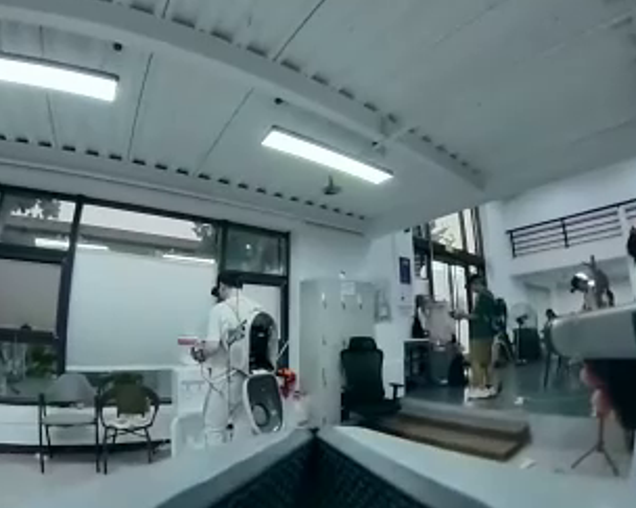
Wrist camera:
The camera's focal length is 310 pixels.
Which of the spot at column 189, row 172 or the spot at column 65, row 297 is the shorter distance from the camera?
the spot at column 65, row 297

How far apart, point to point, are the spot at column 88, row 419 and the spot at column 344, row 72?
11 feet

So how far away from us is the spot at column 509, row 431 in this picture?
8 feet

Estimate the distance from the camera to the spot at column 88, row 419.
7 feet

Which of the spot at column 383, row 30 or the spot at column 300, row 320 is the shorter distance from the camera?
the spot at column 383, row 30

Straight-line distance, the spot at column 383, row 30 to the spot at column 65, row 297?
11 feet

